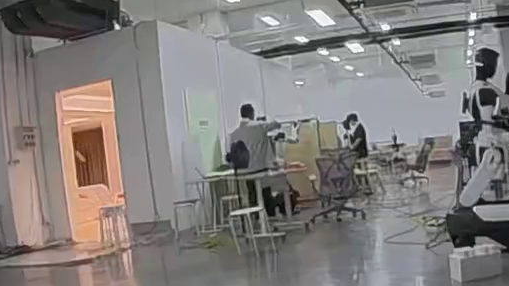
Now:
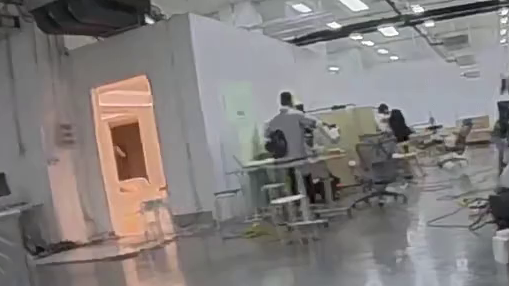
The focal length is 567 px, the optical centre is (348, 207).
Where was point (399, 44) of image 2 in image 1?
[365, 61]
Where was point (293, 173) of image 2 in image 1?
[253, 185]
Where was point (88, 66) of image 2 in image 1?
[53, 69]
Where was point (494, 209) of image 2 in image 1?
[451, 227]
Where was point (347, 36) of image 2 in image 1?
[314, 51]
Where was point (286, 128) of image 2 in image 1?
[248, 140]
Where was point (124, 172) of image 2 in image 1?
[84, 177]
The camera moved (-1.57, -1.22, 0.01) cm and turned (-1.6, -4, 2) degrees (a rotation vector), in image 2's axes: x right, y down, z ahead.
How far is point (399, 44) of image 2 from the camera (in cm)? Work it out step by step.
Match in image 1: (365, 61)
Lens distortion: small
Without the rotation = (365, 61) rotated by (1.6, 4, -2) degrees = (400, 42)
Parallax in y = 42 - 44 = -2 px, too small to triangulate
Depth by eye ≈ 745.9 cm
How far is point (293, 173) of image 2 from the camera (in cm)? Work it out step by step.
Match in image 1: (253, 185)
Lens distortion: small
Without the rotation = (253, 185) rotated by (1.6, 4, -2) degrees = (292, 172)
Parallax in x = 292 - 293 = -1 px, too small to triangulate
Depth by eye ≈ 648.6 cm
